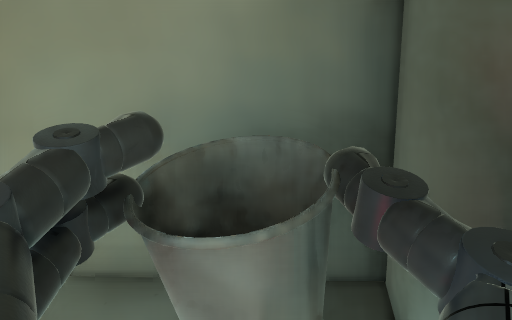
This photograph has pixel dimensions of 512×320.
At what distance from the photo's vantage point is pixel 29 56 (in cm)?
23.8

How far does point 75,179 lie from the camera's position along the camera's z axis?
0.09 m

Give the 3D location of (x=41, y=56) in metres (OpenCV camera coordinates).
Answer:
(-0.136, -0.066, 0.237)

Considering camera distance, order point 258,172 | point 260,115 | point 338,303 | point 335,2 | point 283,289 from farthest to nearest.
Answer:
point 338,303
point 260,115
point 335,2
point 258,172
point 283,289

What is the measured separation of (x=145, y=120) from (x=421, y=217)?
82 millimetres

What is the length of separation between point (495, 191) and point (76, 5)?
0.23 meters

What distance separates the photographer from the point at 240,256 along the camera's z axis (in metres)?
0.10

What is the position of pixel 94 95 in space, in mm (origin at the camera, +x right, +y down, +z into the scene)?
(-105, -42, 244)

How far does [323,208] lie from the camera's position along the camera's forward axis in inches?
4.08

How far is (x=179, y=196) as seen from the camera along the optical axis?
15.4cm

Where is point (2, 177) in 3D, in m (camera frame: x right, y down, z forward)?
(-0.053, 0.004, 0.078)

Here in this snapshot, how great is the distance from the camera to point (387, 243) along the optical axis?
9.8 cm

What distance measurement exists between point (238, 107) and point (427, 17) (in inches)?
4.57

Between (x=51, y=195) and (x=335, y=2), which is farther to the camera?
(x=335, y=2)

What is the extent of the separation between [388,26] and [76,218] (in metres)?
0.18

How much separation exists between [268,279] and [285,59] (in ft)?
0.49

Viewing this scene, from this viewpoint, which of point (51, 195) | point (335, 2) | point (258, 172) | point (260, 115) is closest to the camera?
point (51, 195)

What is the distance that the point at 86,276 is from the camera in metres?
0.31

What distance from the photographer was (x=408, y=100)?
196 mm

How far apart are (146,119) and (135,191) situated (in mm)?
26

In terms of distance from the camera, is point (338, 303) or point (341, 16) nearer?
point (341, 16)

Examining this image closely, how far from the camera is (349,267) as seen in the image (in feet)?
0.90
